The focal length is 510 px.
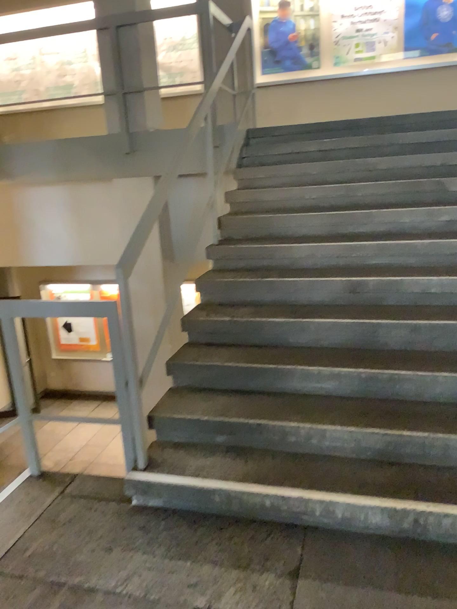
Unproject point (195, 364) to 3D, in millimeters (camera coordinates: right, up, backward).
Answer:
(-176, -361, -2754)

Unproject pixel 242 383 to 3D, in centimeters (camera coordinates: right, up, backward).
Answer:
(8, -44, -263)

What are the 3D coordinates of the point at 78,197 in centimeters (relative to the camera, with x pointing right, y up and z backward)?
(-144, 97, -488)

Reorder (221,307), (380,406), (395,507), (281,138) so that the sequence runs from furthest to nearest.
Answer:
(281,138) > (221,307) > (380,406) > (395,507)

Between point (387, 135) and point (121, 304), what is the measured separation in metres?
2.79

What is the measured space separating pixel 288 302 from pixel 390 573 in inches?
59.4

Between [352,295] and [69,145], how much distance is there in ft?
9.83

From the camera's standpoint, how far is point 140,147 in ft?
14.3

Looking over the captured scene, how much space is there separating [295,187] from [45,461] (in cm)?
249

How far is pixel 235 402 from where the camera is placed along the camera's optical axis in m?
2.53

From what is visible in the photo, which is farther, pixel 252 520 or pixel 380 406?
pixel 380 406

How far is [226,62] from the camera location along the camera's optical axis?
4.42 meters

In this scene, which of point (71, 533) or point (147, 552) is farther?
point (71, 533)

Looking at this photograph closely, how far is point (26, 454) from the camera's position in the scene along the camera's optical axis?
8.39 feet

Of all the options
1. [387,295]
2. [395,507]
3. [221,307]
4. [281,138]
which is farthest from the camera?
[281,138]

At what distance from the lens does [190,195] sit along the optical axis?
4.39 m

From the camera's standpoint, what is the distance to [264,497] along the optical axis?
2.13 meters

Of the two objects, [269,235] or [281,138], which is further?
[281,138]

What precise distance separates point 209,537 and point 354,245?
200 cm

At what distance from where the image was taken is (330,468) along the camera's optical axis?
2.23 m

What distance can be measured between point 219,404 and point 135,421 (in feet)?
1.38

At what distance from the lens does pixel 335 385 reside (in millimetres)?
2506

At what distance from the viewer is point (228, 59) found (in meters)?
4.45
